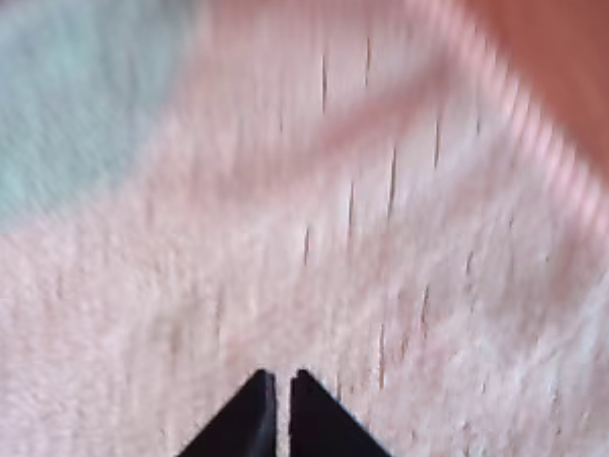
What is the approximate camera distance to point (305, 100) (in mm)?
295

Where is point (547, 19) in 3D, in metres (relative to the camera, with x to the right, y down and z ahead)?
(0.080, -0.069, 0.304)

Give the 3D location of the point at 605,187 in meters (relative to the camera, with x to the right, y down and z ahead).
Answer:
(0.094, -0.013, 0.290)

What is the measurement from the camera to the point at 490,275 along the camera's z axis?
0.929 feet

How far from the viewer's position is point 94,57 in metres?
0.300

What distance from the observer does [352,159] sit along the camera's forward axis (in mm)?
291

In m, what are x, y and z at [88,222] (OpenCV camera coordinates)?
(-0.067, -0.002, 0.284)

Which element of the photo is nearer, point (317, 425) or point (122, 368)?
point (317, 425)

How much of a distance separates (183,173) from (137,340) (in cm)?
5.4

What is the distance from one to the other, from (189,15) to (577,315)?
0.512 ft

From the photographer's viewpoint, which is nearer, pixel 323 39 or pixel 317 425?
pixel 317 425

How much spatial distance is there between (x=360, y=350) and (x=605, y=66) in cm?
12.2

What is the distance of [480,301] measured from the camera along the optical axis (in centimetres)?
28.1

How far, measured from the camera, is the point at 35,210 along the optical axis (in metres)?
0.286

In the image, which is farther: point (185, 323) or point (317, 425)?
point (185, 323)

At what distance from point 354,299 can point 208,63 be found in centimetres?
9.0

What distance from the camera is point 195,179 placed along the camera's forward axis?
28.6 cm

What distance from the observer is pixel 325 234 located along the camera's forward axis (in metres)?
0.284

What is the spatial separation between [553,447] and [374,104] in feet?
0.384

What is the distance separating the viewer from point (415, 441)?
0.270 m

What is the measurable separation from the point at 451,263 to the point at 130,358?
0.102m
